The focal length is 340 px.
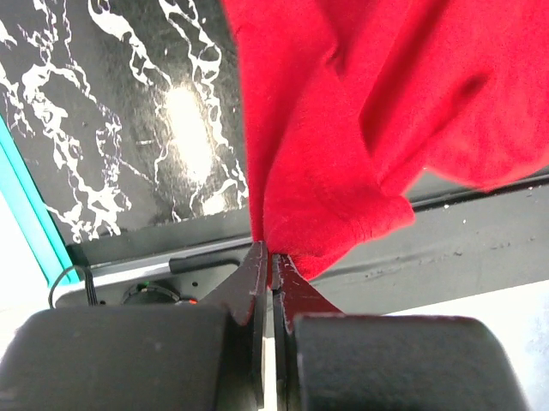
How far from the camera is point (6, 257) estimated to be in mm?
326

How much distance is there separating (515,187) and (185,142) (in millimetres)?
326

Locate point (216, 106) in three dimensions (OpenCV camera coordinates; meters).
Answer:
(-0.051, -0.089, 0.290)

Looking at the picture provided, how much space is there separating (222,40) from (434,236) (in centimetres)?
27.8

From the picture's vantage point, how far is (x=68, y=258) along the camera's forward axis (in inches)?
13.26

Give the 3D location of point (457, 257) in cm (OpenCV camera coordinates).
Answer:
(19.6, 5.2, 35.7)

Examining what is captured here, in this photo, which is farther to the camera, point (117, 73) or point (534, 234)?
point (534, 234)

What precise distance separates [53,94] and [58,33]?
4.8 centimetres

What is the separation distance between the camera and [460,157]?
297 millimetres

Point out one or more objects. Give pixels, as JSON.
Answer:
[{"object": "red cloth", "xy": [343, 128]}]

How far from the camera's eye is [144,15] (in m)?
0.260

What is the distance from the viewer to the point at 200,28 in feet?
0.873

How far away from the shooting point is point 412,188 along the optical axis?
1.088 ft

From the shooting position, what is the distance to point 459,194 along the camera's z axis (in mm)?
337

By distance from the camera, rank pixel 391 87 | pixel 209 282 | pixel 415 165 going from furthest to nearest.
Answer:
pixel 415 165
pixel 391 87
pixel 209 282

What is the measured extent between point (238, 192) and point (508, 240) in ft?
0.952

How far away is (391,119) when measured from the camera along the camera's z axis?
0.862 ft

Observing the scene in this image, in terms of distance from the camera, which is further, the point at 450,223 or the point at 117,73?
the point at 450,223
